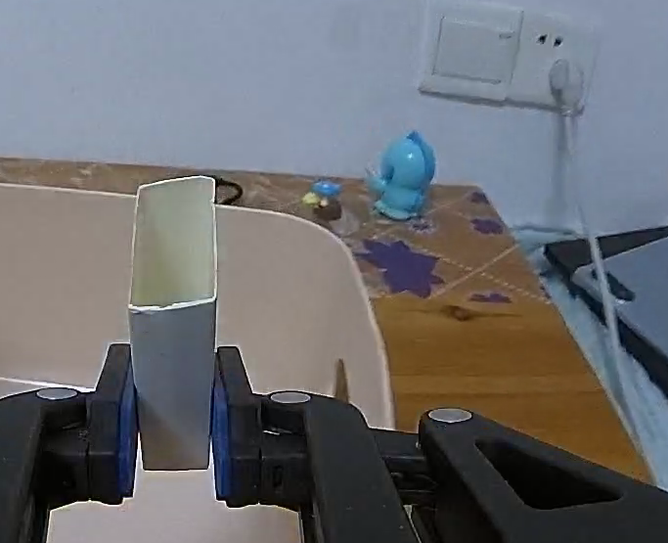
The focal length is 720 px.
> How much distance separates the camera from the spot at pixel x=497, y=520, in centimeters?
7 cm
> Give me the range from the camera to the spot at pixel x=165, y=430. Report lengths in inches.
5 in
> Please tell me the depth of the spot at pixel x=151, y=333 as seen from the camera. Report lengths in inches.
4 in
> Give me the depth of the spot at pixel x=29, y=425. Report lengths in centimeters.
9 cm
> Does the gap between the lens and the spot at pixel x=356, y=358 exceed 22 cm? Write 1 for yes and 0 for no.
1
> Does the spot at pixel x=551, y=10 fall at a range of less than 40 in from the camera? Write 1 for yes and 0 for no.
1
